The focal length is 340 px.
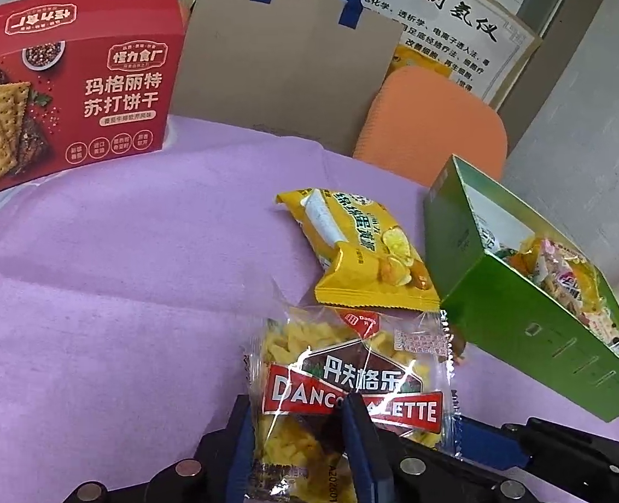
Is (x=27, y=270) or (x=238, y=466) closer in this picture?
(x=238, y=466)

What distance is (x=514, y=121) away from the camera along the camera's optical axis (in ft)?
3.029

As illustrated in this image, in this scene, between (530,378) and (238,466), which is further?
(530,378)

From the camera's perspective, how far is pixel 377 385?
12.0 cm

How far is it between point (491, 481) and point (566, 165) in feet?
3.436

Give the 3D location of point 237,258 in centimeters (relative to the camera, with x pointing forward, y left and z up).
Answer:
(20.1, 4.4, -0.4)

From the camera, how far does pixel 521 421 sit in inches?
7.22

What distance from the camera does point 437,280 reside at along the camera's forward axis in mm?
237

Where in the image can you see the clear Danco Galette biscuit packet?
(304, 391)

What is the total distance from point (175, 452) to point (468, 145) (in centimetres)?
74.9

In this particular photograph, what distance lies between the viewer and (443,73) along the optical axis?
84.8 cm

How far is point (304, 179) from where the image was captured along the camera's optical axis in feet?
1.011

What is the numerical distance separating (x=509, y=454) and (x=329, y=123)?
0.709 m

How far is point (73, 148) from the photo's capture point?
0.208 m

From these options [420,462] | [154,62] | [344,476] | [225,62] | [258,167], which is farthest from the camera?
[225,62]

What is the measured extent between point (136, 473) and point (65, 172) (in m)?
0.226

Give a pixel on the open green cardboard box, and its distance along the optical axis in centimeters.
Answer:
[534, 327], 19.8 centimeters

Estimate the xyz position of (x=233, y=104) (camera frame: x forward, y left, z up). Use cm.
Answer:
(65.0, 15.3, 31.6)

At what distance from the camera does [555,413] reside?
0.665ft

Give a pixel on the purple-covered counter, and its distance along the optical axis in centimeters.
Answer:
(80, 344), 12.6 centimeters
